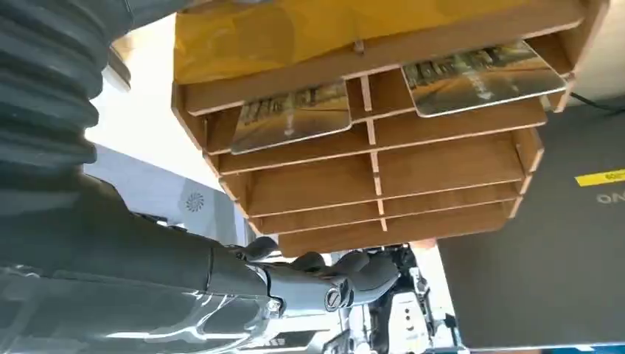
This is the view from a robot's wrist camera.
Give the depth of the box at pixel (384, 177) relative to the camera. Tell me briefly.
Approximately 228 mm.
